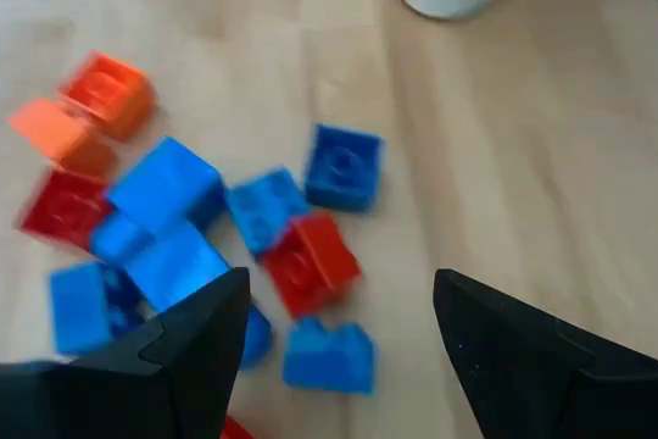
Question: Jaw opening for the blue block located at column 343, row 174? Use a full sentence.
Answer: Edge to edge, the blue block located at column 343, row 174 spans 3.2 cm.

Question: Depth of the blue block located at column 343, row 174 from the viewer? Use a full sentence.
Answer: The distance from the camera to the blue block located at column 343, row 174 is 17.5 cm.

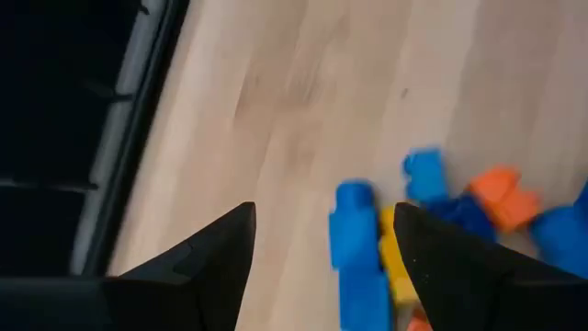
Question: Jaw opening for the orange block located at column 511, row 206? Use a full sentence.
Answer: Edge to edge, the orange block located at column 511, row 206 spans 2.1 cm.

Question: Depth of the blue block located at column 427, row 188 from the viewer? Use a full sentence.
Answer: The distance from the camera to the blue block located at column 427, row 188 is 18.0 cm.

